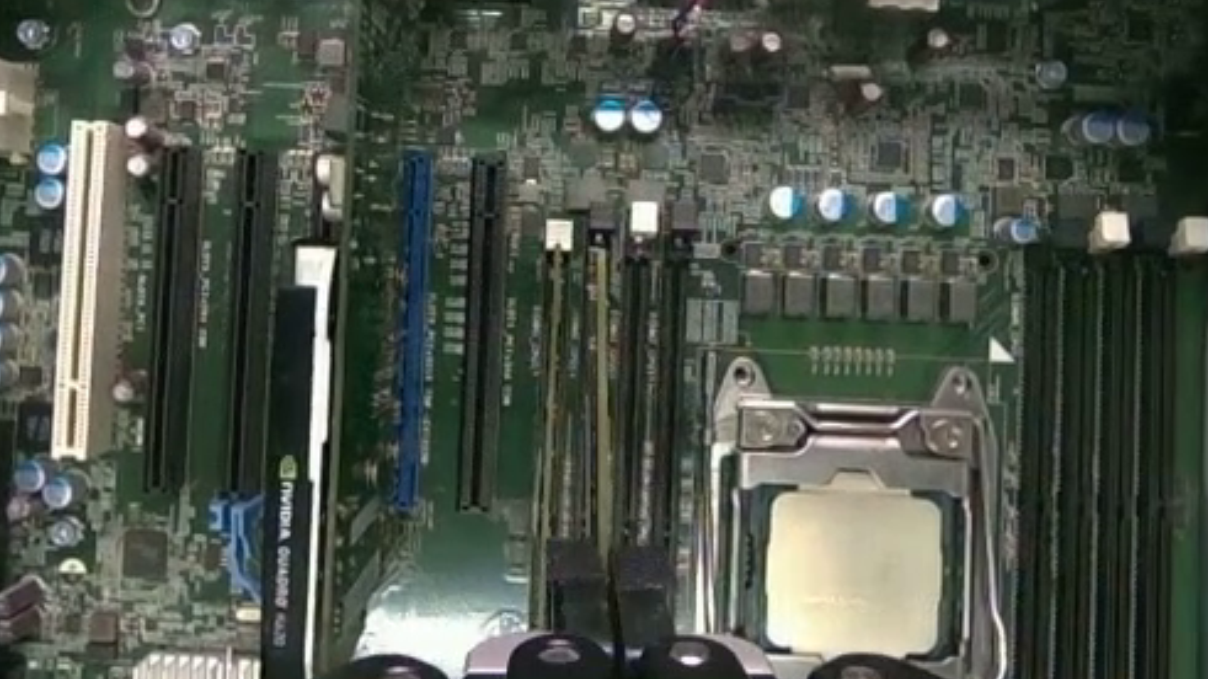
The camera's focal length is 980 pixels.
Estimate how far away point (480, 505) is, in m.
0.248
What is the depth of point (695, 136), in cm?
25.6
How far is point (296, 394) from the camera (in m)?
0.186
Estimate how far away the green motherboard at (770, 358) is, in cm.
25.5
